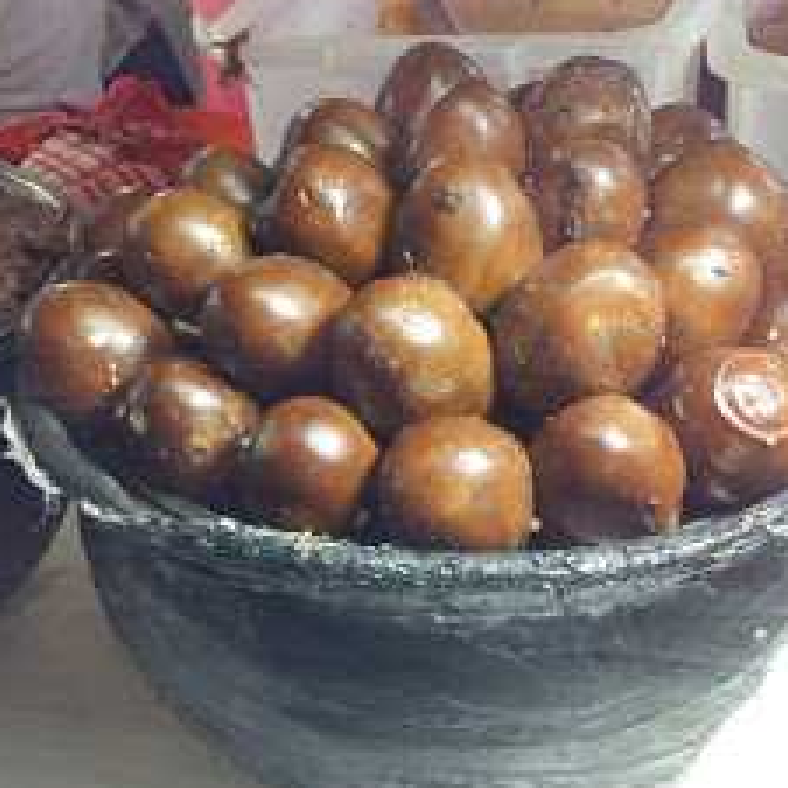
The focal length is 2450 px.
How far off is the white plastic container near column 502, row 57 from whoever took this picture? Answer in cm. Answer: It's about 102.0 cm away.
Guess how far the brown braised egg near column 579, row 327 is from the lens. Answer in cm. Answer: Looks like 73.4 cm.
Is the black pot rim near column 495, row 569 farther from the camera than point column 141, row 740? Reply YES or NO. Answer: NO.
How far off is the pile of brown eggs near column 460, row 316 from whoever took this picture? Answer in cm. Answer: Approximately 73.7 cm.
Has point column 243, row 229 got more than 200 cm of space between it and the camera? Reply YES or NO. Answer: NO.
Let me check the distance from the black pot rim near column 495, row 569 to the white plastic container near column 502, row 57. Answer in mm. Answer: 368 mm
